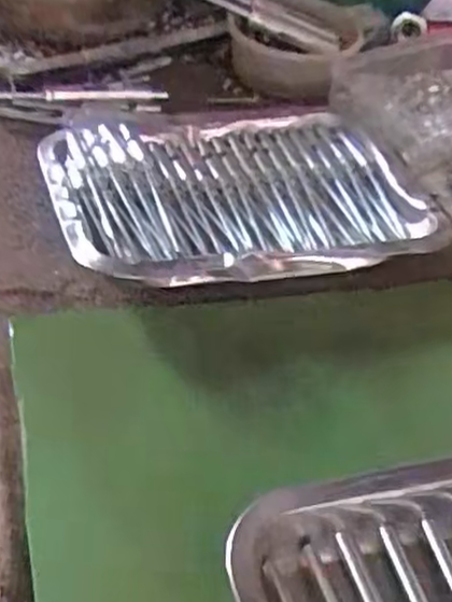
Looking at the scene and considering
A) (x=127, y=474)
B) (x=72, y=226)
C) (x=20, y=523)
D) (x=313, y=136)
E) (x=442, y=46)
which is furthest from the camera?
(x=442, y=46)

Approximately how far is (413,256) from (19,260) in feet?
0.835

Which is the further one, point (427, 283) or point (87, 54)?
point (87, 54)

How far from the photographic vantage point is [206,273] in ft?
1.516

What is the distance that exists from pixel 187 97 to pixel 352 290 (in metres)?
0.275

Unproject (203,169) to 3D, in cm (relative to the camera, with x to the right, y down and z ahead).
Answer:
(-1.7, -9.3, 55.5)

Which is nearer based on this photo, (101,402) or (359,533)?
(359,533)

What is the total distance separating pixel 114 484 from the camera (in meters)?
0.393

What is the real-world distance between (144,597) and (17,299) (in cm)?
20.2

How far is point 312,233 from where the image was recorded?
1.797ft

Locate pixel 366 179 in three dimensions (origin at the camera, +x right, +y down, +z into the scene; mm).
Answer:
(103, -88, 578)

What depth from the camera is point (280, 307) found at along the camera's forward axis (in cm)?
48.0

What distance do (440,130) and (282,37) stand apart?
15.3 cm

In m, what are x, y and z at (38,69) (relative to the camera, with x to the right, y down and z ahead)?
(-0.148, -0.180, 0.604)

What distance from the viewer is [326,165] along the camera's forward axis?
1.918 ft

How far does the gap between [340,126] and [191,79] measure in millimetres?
144

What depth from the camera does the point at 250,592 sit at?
0.297 m

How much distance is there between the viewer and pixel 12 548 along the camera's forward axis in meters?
0.335

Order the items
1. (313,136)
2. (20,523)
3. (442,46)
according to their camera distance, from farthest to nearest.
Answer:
1. (442,46)
2. (313,136)
3. (20,523)

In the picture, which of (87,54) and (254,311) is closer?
(254,311)

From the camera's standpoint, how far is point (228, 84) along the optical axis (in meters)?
0.670

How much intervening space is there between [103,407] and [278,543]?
130 mm

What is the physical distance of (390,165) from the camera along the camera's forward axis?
565 millimetres
